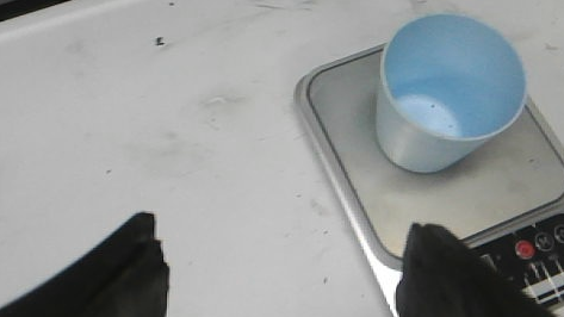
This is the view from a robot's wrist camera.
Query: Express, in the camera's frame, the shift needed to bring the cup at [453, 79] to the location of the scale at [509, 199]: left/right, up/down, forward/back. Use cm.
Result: 3.8 right; 7.4 down; 1.2 forward
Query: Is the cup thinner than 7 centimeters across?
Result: No.
